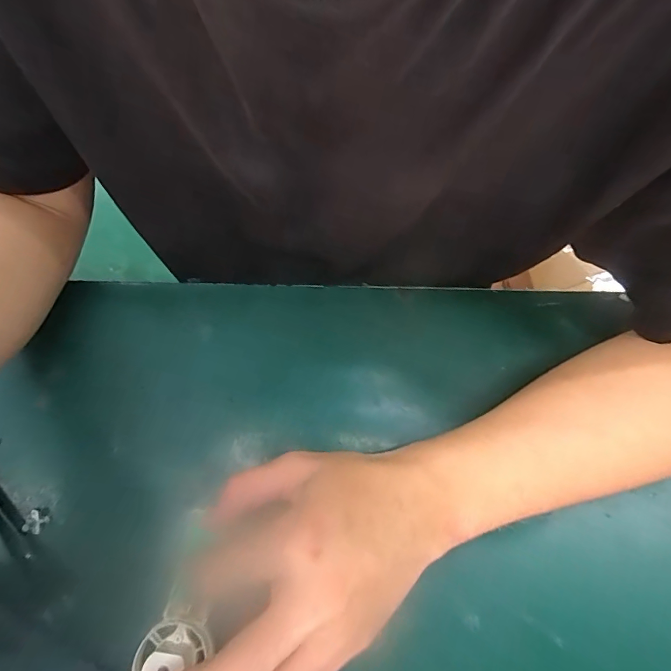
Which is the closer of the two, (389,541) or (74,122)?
(389,541)

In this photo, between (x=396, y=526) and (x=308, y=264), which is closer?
(x=396, y=526)

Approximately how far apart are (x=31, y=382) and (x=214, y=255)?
16.1 cm

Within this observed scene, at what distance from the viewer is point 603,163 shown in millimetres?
194

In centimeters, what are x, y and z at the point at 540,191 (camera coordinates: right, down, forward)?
(11.4, -8.0, 22.0)

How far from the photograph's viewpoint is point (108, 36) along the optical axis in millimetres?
197

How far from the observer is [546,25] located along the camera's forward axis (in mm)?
154

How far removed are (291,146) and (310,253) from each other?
0.313 ft

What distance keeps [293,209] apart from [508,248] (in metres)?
0.154

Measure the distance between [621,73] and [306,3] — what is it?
13.3 cm

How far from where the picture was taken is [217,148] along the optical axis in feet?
0.828

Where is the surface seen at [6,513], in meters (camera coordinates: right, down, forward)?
(-0.203, 0.110, 0.244)

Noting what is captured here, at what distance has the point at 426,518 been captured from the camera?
0.210 metres

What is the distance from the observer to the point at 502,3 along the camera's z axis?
0.155 m

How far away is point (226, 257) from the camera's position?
33.6 centimetres

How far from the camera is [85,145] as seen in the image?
241mm

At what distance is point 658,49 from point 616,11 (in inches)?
0.88

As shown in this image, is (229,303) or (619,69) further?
(229,303)

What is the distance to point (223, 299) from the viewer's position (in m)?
0.307

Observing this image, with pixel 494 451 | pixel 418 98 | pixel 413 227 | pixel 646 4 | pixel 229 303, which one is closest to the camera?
pixel 646 4

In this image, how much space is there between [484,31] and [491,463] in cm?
20.3

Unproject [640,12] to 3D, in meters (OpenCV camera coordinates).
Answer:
(0.115, -0.122, 0.149)

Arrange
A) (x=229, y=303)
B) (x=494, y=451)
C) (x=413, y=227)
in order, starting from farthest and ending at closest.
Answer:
(x=229, y=303) > (x=413, y=227) > (x=494, y=451)
